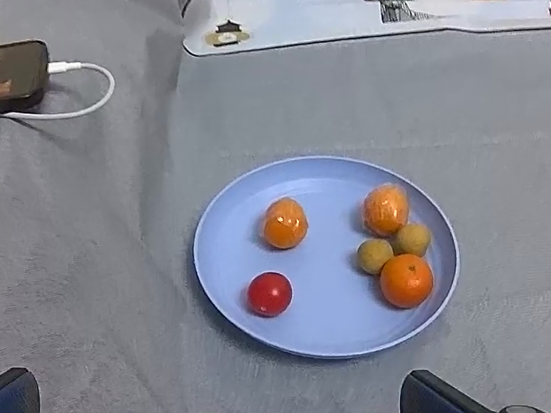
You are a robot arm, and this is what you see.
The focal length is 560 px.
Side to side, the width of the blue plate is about 20.1 centimeters.
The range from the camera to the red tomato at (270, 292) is 38.7 centimeters.
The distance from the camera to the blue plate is 39.2 centimeters.
